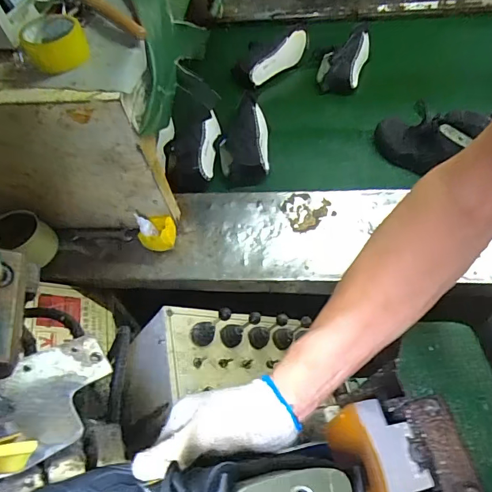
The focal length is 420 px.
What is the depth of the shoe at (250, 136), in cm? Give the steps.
Edge pixels: (246, 96), (248, 186)
True span parallel to the image plane ≈ 23.4 cm
Apparent span = √((248 - 246)² + (186 - 96)²) = 90 px
Distance from the camera = focal length · true span / apparent span = 420 · 23.4 / 90 = 109.2 cm
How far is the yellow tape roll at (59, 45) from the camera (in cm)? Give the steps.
Edge pixels: (19, 44), (89, 45)
True span parallel to the image plane ≈ 11.9 cm
Apparent span = √((89 - 19)² + (45 - 44)²) = 70 px
Distance from the camera = focal length · true span / apparent span = 420 · 11.9 / 70 = 71.4 cm
